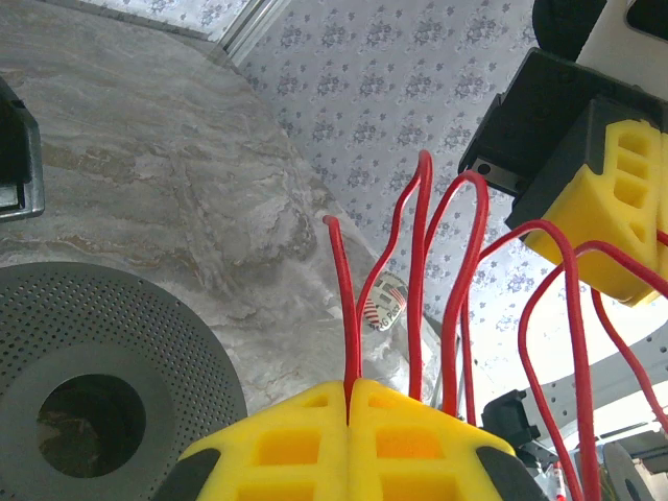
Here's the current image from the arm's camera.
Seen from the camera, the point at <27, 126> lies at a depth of 27.2 cm.
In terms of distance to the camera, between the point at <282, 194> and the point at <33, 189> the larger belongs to the point at <282, 194>.
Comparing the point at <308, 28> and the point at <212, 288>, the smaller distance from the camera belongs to the point at <212, 288>.
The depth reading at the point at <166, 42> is 62.0 cm.
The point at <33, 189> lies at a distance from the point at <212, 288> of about 18.0 cm.
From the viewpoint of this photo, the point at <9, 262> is 29.2 cm away.
